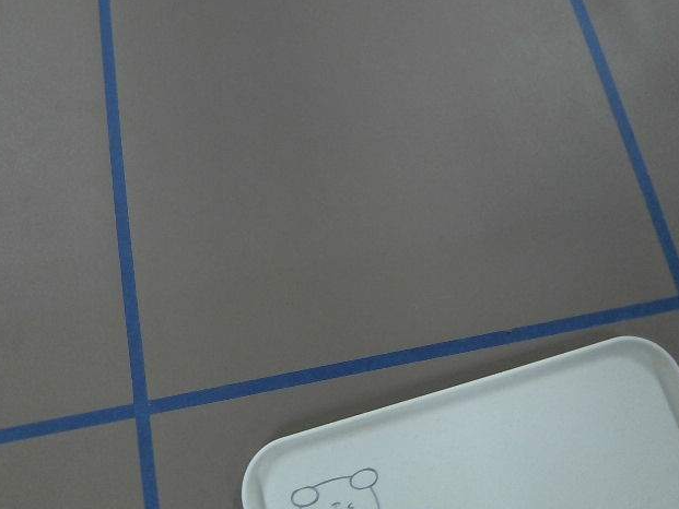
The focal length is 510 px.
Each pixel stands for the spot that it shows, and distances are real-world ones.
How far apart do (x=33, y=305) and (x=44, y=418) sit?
0.288 feet

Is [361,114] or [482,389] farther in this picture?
[361,114]

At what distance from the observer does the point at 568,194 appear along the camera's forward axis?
38.0cm

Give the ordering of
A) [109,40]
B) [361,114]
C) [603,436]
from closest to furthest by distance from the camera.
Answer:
[603,436]
[361,114]
[109,40]

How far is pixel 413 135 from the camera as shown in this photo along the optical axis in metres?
0.397

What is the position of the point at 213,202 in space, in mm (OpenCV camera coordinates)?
(-99, -41, 401)

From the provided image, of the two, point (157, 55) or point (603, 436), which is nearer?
point (603, 436)

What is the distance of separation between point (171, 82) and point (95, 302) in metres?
0.189

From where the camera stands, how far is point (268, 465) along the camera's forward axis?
1.143 feet

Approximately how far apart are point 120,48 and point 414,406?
377mm

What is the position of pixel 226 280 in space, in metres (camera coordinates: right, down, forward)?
(-0.086, 0.020, 0.389)

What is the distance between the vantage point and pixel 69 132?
1.383ft

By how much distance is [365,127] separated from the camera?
402 mm

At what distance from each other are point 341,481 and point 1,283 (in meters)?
0.307

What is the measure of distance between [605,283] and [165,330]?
326mm

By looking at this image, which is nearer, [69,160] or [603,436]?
[603,436]

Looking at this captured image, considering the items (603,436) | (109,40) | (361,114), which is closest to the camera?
(603,436)

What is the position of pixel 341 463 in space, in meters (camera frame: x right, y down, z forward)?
(0.002, 0.144, 0.348)

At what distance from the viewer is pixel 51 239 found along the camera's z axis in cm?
40.6

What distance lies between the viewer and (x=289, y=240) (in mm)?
391

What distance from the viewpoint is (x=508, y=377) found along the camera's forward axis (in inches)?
14.12

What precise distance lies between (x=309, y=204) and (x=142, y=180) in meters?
0.138

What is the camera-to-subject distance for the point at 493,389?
1.173ft
